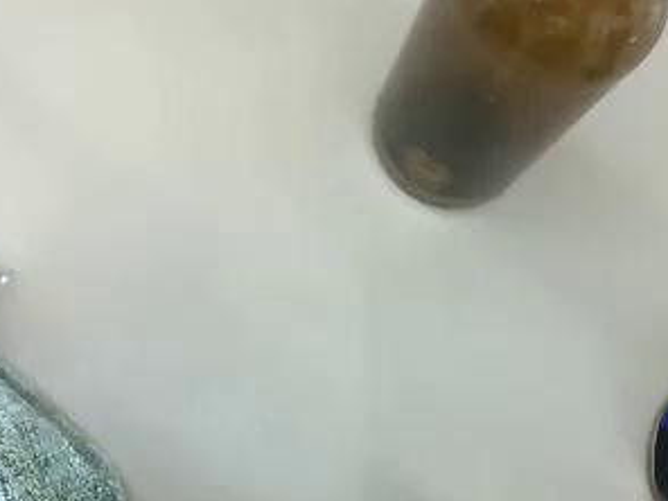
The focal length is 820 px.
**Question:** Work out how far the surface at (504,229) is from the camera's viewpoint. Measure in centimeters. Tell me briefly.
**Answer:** From where the picture was taken, the surface at (504,229) is about 28.1 centimeters away.

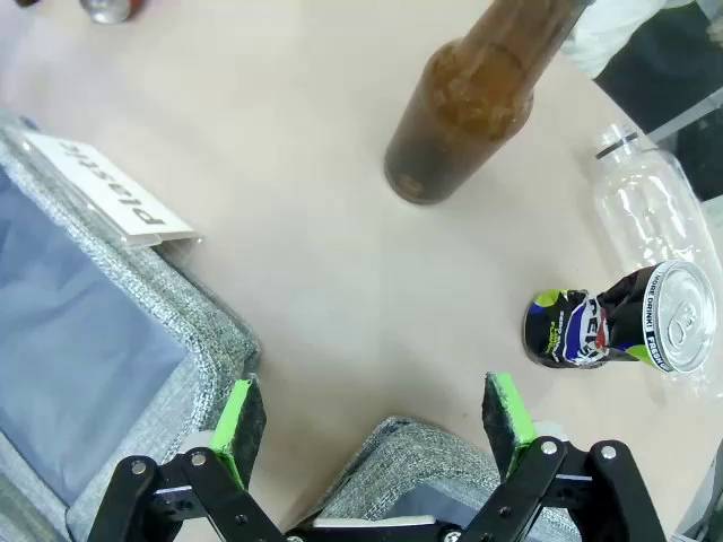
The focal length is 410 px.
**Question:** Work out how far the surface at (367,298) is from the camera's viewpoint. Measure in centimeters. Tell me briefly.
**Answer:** From where the picture was taken, the surface at (367,298) is about 26.3 centimeters away.

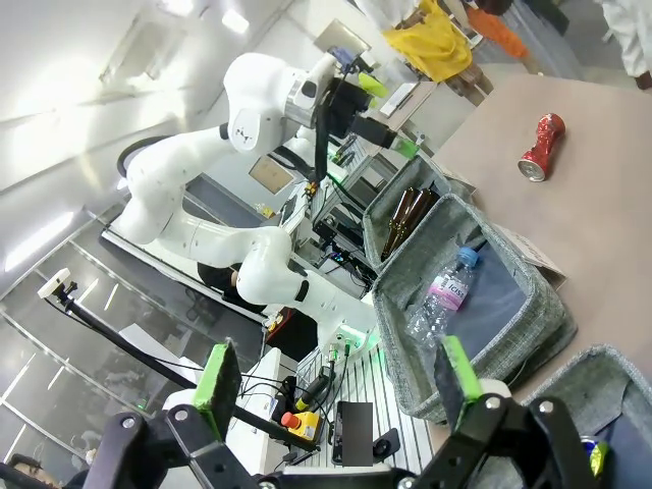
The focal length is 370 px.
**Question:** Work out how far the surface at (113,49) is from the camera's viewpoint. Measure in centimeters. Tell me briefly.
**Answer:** From where the picture was taken, the surface at (113,49) is about 196.6 centimeters away.

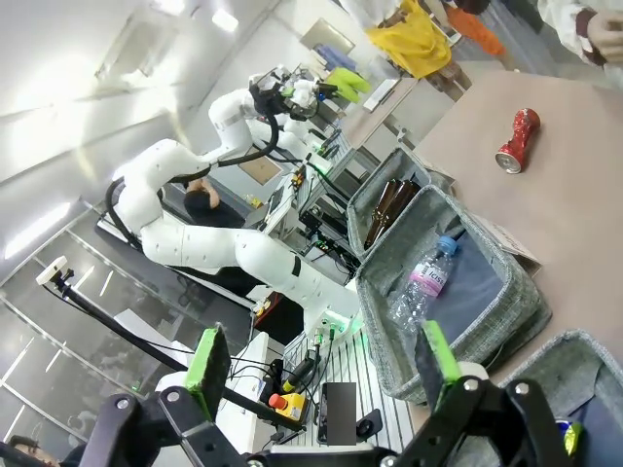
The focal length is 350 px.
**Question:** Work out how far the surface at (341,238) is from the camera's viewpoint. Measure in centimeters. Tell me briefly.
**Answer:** From where the picture was taken, the surface at (341,238) is about 262.1 centimeters away.

